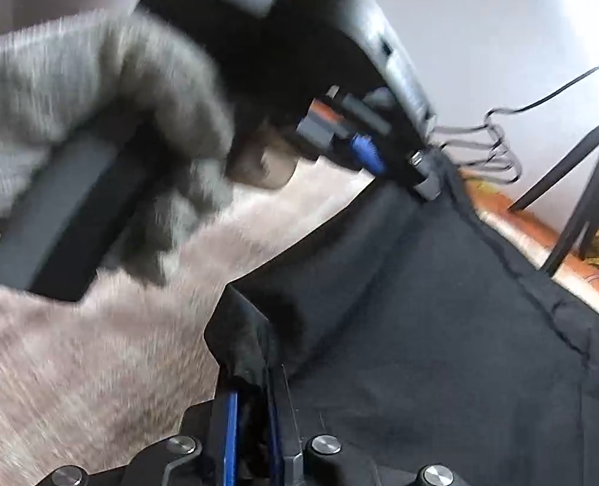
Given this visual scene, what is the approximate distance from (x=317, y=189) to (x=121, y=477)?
25.7cm

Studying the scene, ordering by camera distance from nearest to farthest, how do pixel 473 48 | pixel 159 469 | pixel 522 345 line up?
pixel 159 469 < pixel 522 345 < pixel 473 48

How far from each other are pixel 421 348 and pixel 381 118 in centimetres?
11.7

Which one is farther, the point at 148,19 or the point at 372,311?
the point at 372,311

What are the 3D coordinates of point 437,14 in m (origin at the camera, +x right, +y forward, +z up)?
(0.154, 0.314, 0.241)

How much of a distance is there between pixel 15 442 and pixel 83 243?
118 mm

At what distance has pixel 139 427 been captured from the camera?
0.453 feet

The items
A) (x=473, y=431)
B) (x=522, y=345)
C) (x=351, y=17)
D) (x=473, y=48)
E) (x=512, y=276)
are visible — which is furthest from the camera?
(x=473, y=48)

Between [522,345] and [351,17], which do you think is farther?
[522,345]

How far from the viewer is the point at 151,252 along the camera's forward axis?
0.349 feet

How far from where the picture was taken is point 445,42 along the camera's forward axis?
12.89 inches

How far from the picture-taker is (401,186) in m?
0.187

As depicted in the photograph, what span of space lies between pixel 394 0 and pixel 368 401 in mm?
387

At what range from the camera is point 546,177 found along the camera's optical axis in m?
0.312

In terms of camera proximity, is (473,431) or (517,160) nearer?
(473,431)

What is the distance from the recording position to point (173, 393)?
15.5 cm

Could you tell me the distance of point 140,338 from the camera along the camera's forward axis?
0.565 ft

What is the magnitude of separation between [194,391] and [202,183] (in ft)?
0.343

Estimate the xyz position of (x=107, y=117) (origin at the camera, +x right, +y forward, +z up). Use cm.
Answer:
(-5.1, 8.7, 3.6)

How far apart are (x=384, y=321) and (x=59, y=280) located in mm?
153

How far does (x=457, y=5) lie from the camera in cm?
29.6

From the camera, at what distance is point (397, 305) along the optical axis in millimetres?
195

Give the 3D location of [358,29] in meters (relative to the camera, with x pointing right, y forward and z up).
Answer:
(0.017, 0.084, 0.056)
